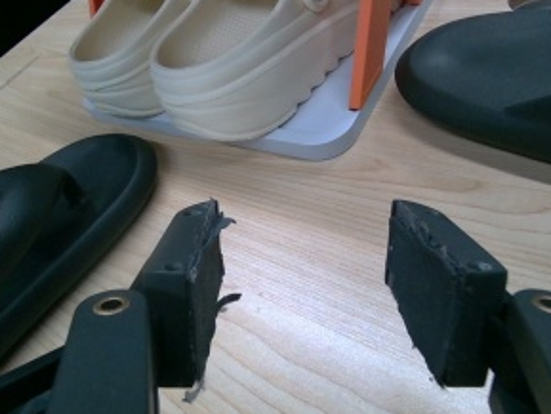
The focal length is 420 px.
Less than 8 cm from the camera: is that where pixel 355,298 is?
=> no
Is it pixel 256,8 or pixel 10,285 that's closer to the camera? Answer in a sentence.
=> That would be pixel 10,285.
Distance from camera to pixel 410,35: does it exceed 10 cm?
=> yes
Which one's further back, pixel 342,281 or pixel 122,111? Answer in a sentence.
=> The farther one is pixel 122,111.
